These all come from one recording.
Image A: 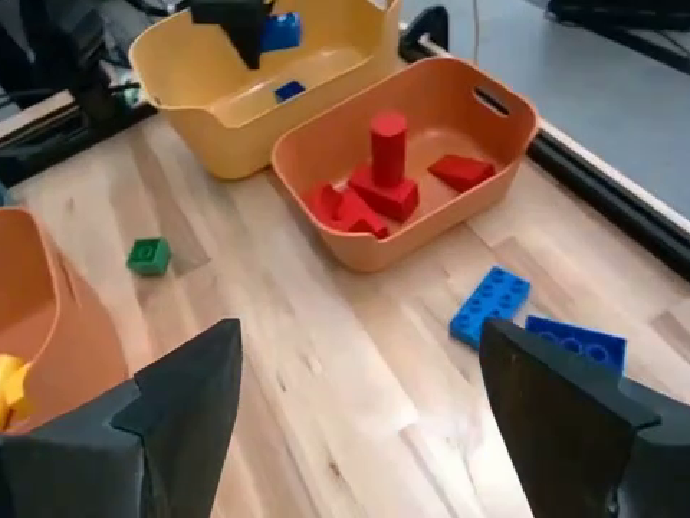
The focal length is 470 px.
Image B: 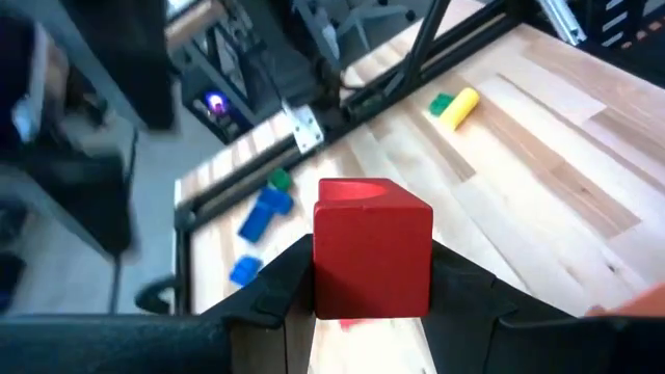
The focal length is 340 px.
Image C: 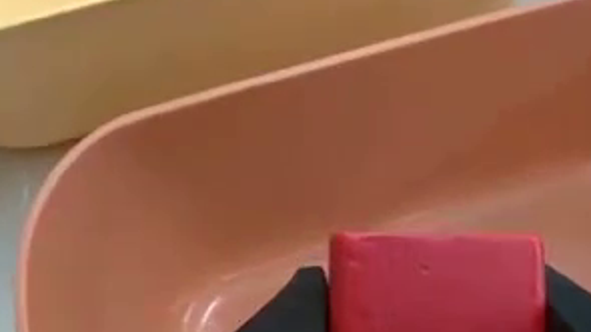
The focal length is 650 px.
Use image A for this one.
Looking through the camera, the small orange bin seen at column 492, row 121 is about 43.9cm away.
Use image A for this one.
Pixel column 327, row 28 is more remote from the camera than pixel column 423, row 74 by 13.8cm.
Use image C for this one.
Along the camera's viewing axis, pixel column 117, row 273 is 17.4cm out.
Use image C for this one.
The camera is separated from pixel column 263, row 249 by 21.4cm.
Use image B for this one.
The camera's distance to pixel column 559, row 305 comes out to 32.9cm.
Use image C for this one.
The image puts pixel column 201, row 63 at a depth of 22.4cm.
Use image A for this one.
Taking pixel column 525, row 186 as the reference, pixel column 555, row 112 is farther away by 124.8cm.
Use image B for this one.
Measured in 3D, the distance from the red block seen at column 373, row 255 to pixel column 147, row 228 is 256.9cm.
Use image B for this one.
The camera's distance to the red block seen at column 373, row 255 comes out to 8.3cm.
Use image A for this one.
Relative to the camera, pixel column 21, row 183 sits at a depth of 59.1cm.
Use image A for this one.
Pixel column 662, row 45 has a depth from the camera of 179.1cm.
